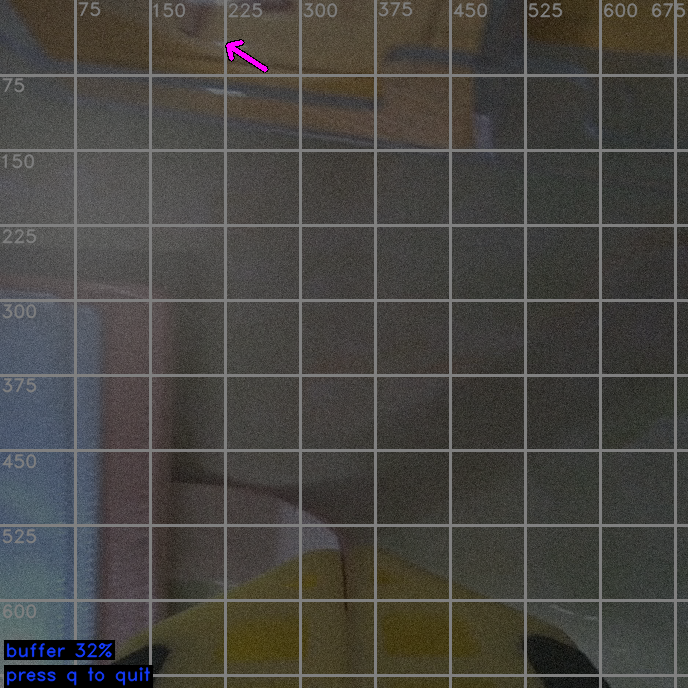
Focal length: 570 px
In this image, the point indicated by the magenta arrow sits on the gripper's left.
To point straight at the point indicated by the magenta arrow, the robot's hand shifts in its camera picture up.
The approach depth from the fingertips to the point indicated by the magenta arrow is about 38 mm.
